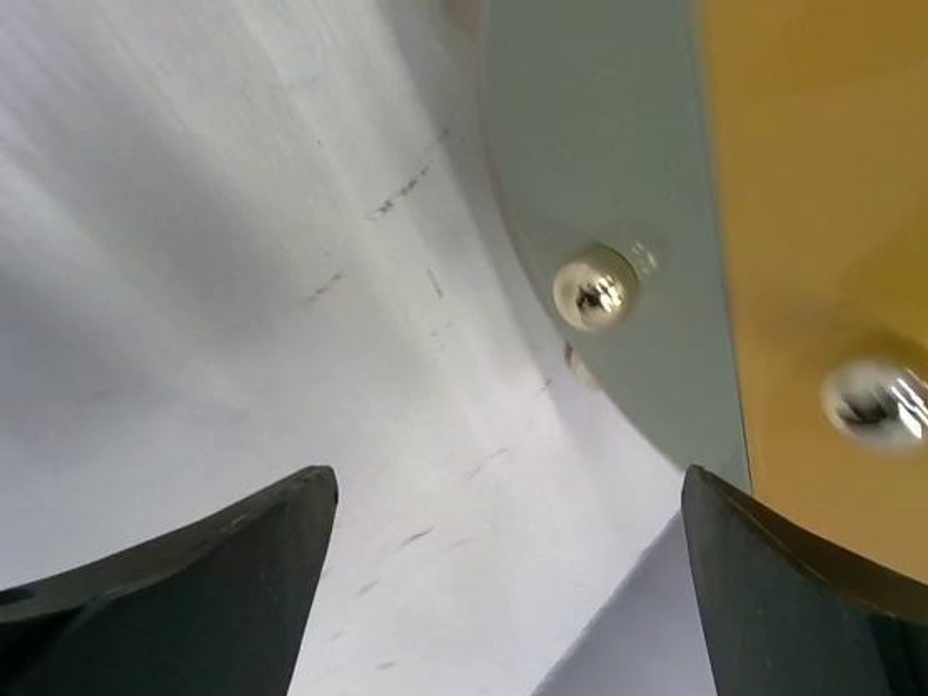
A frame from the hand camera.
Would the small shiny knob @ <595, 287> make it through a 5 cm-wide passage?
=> Yes
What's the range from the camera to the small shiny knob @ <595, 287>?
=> Depth: 17.7 cm.
